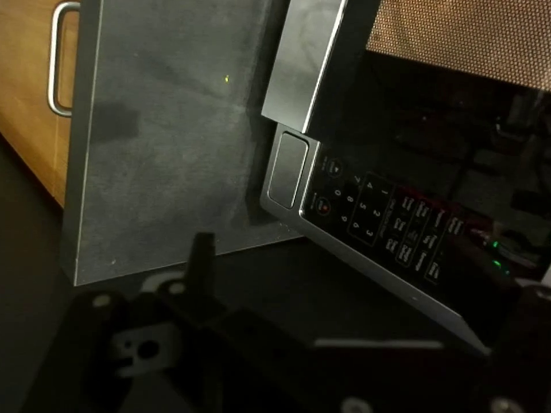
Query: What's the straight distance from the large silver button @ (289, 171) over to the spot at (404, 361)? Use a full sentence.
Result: Going straight from the large silver button @ (289, 171) to the spot at (404, 361) covers 30.7 cm.
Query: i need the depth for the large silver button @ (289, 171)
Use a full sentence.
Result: The large silver button @ (289, 171) lies at roughly 39.3 cm from the camera.
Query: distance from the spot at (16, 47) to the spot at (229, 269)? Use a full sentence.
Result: Between the spot at (16, 47) and the spot at (229, 269), the distance is 43.4 cm.
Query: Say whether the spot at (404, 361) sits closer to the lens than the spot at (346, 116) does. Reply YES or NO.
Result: YES
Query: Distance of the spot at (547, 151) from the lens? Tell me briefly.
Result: The spot at (547, 151) sits 25.2 cm from the camera.
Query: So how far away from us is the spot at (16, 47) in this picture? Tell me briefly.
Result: The depth of the spot at (16, 47) is 56.1 cm.
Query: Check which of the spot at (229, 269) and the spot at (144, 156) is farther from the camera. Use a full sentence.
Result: Out of the spot at (229, 269) and the spot at (144, 156), the one further from the camera is the spot at (229, 269).
